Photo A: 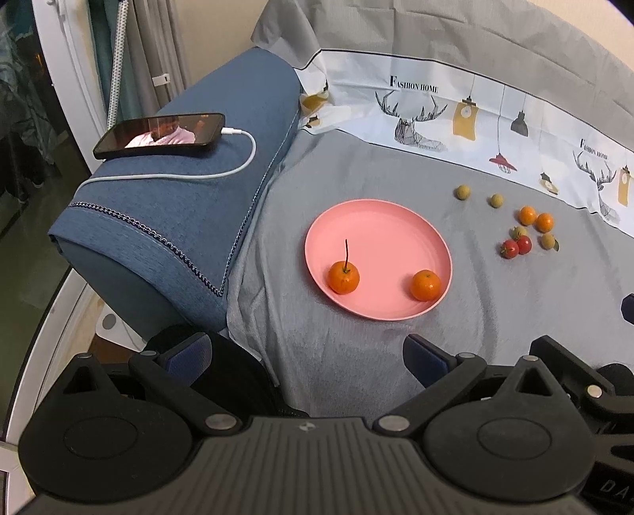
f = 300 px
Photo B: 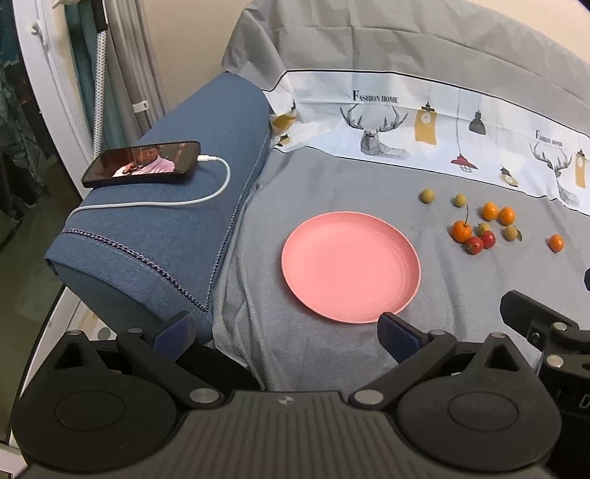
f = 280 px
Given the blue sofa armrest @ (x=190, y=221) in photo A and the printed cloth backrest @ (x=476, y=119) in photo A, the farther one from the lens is the printed cloth backrest.
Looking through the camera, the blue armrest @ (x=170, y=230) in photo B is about 0.282 meters away.
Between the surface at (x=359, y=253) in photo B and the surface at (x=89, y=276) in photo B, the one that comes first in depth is the surface at (x=89, y=276) in photo B.
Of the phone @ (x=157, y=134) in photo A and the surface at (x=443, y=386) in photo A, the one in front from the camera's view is the surface at (x=443, y=386) in photo A.
